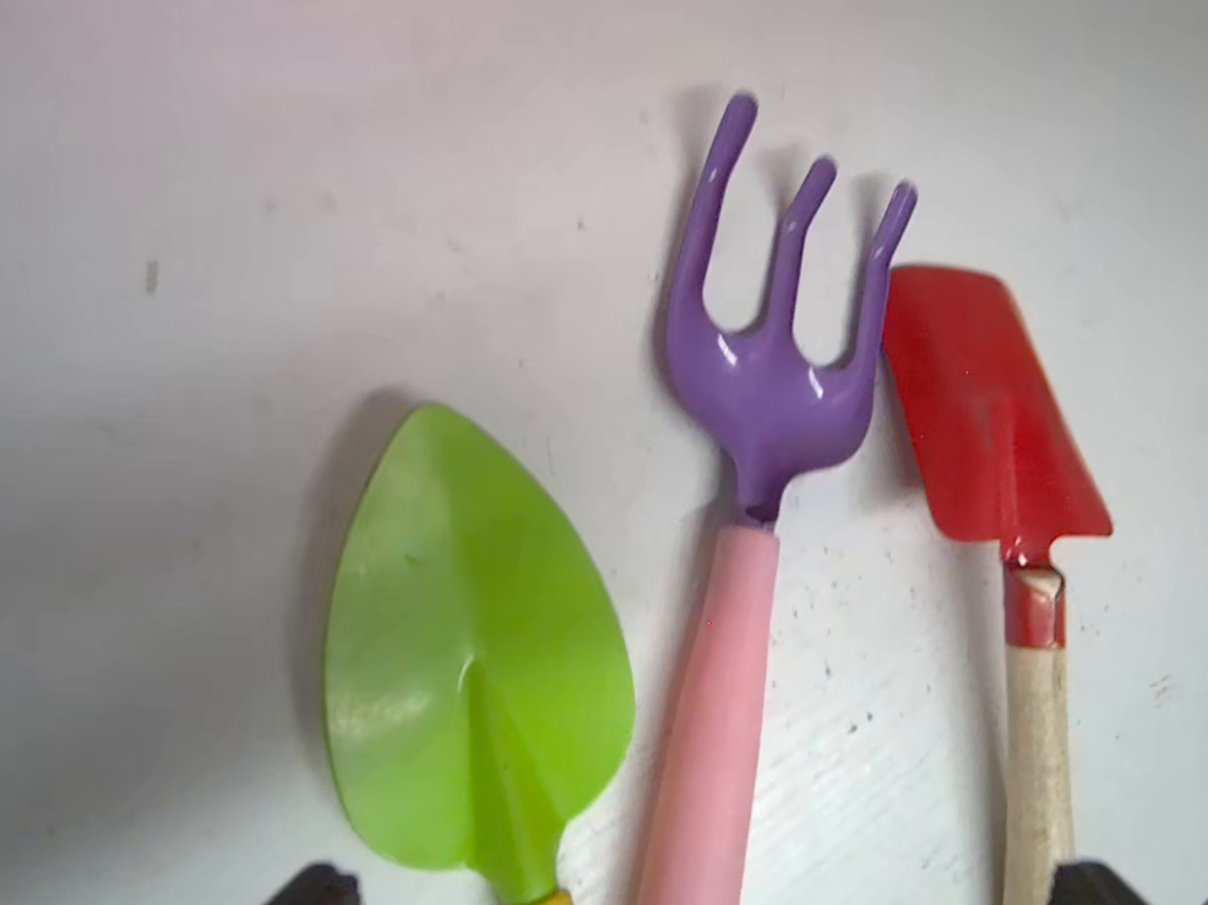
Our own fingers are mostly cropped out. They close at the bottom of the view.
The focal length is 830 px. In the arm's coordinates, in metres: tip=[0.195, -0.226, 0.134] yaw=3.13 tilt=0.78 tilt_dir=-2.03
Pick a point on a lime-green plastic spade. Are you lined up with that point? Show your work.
Lime-green plastic spade: pixel (473, 648)
Where the gripper would land, going straight down: (515, 755)
Offset right in the picture ~ -0.011 m
Offset up in the picture ~ 0.025 m
Picture right, in the arm's axes = (cos(yaw), sin(yaw)) = (cos(3.13), sin(3.13)) = (-1.000, 0.012)
Picture up, in the arm's axes = (-sin(yaw), cos(yaw)) = (-0.012, -1.000)
Move = offset right * picture right + offset up * picture up = -0.011 * (-1.000, 0.012) + 0.025 * (-0.012, -1.000) = (0.011, -0.025) m
New position = tip + move = (0.195, -0.226) + (0.011, -0.025) = (0.206, -0.251) m
Distance to move = sqrt(0.011**2 + (-0.025)**2) = 0.027 m
Lined up (within 0.02 m)? 0.027 >= 0.02, so no
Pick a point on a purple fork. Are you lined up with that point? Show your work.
Purple fork: pixel (783, 413)
Where the gripper would land, going straight down: (515, 755)
Offset right in the picture ~ 0.074 m
Offset up in the picture ~ 0.088 m
Picture right, in the arm's axes = (cos(yaw), sin(yaw)) = (cos(3.13), sin(3.13)) = (-1.000, 0.012)
Picture up, in the arm's axes = (-sin(yaw), cos(yaw)) = (-0.012, -1.000)
Move = offset right * picture right + offset up * picture up = 0.074 * (-1.000, 0.012) + 0.088 * (-0.012, -1.000) = (-0.075, -0.087) m
New position = tip + move = (0.195, -0.226) + (-0.075, -0.087) = (0.120, -0.313) m
Distance to move = sqrt((-0.075)**2 + (-0.087)**2) = 0.115 m
Lined up (within 0.02 m)? 0.115 >= 0.02, so no
